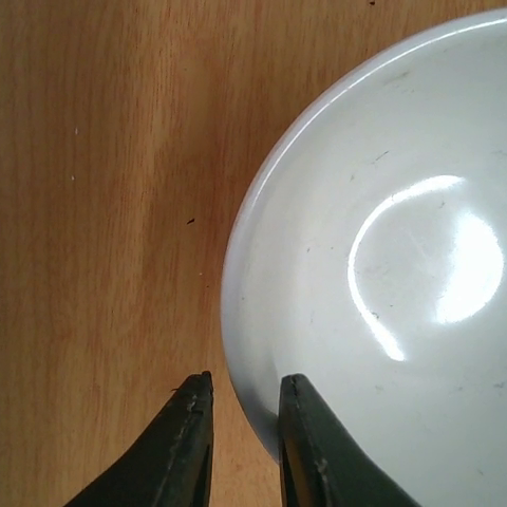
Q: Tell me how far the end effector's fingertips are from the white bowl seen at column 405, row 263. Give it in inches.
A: 2.9 in
